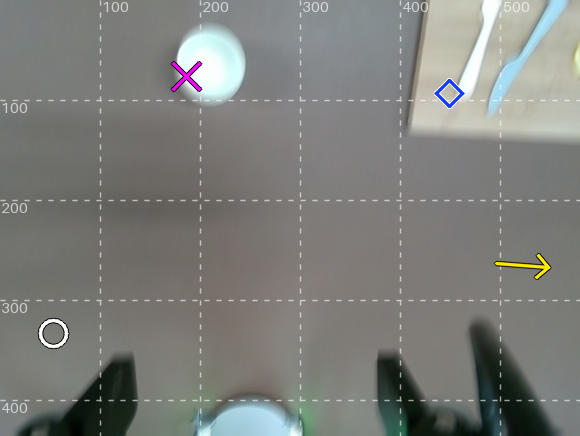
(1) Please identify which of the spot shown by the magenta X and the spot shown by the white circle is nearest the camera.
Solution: The spot shown by the magenta X
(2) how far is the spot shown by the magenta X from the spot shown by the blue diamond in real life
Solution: 34.9 cm
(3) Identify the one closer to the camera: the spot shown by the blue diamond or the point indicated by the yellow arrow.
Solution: The spot shown by the blue diamond
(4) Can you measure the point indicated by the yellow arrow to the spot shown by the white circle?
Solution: 81.0 cm
